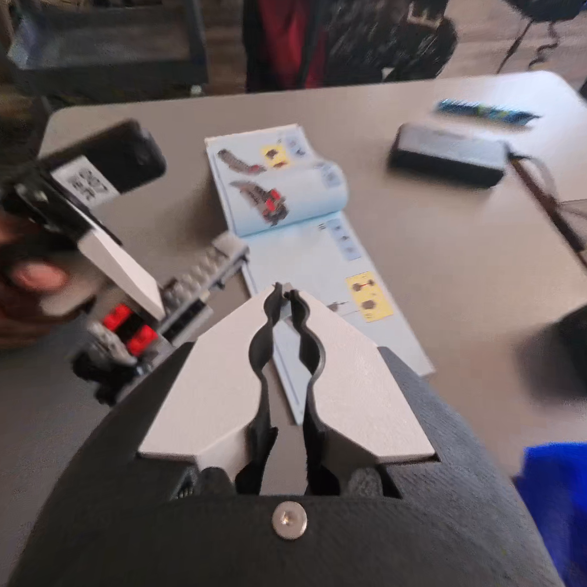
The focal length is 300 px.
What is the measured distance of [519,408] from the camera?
23.7 cm

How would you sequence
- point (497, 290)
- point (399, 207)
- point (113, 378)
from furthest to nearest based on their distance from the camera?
point (399, 207)
point (497, 290)
point (113, 378)

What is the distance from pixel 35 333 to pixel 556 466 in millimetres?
354

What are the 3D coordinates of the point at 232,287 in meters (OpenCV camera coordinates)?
(-0.059, -0.005, 0.289)

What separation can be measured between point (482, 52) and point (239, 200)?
3.073 meters

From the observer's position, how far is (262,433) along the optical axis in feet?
0.229

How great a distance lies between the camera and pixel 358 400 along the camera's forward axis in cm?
7.6

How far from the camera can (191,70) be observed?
1527 mm

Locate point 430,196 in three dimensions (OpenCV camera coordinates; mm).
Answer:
(159, -111, 359)

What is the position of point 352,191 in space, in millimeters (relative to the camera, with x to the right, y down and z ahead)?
(68, -118, 360)

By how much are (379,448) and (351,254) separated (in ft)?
0.858

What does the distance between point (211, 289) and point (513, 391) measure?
25.7 cm

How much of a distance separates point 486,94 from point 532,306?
36.8 centimetres

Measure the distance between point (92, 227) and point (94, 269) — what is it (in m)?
0.025

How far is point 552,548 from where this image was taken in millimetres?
150

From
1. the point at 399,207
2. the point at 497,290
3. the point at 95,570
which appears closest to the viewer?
the point at 95,570

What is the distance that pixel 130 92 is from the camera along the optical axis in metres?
1.827

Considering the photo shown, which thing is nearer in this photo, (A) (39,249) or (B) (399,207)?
(A) (39,249)

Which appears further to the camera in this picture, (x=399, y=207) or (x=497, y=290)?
(x=399, y=207)

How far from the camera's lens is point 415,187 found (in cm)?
36.7

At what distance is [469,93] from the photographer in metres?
0.474

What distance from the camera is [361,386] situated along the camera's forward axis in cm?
8.0
